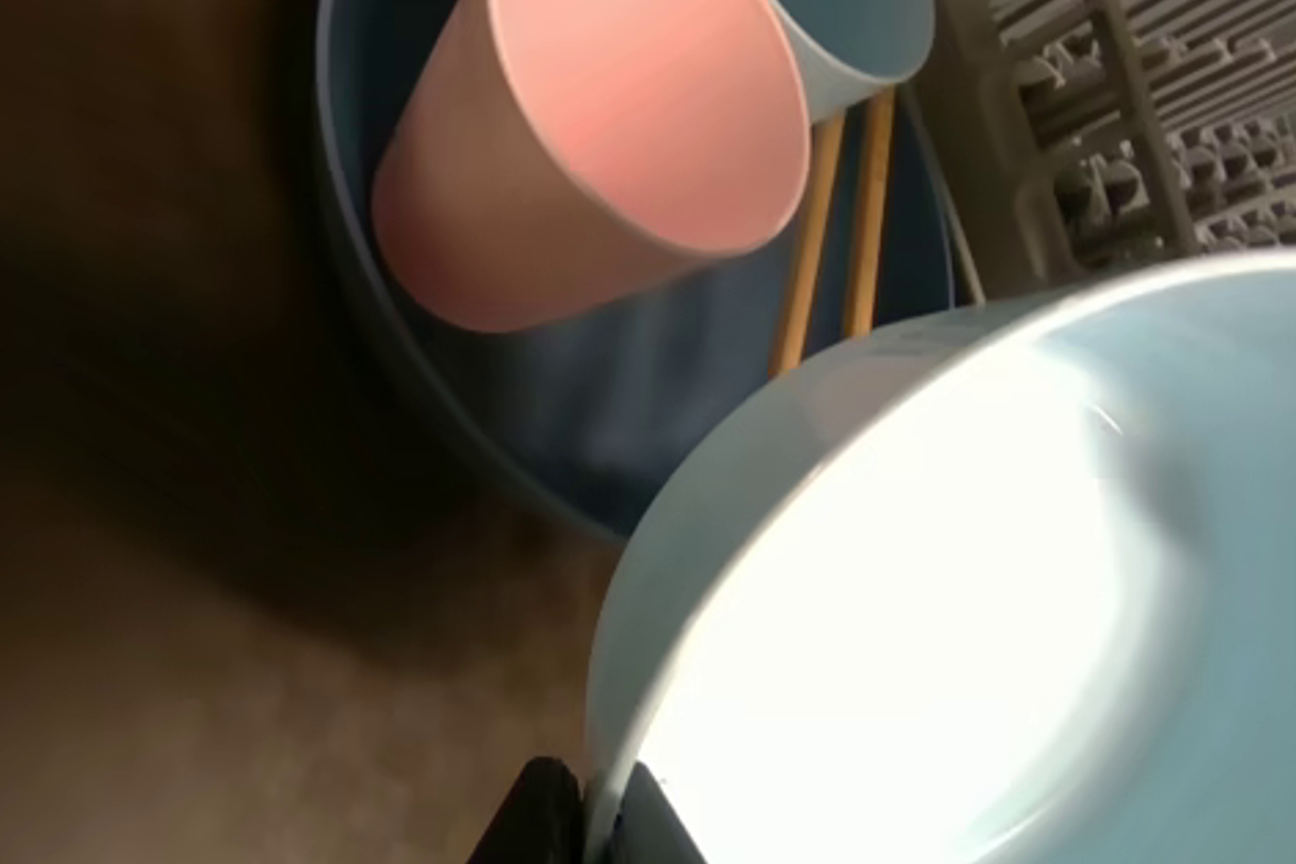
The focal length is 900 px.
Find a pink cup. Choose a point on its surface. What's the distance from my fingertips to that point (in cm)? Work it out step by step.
Where the fingertips would meet: at (567, 807), depth: about 9.5 cm
Pink cup: at (598, 158), depth: about 15.4 cm
Ahead = object depth - fingertip depth = 15.4 - 9.5 = 5.9 cm
Right of the fingertips: about 0.5 cm
Down from the fingertips: about -9.1 cm
Straight-line distance = sqrt(ahead^2 + right^2 + down^2) = sqrt(5.9^2 + 0.5^2 + (-9.1)^2) = 10.9 cm
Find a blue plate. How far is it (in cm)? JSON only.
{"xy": [573, 405], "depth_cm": 24.6}
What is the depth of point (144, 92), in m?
0.20
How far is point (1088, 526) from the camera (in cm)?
12.9
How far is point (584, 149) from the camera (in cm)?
15.2
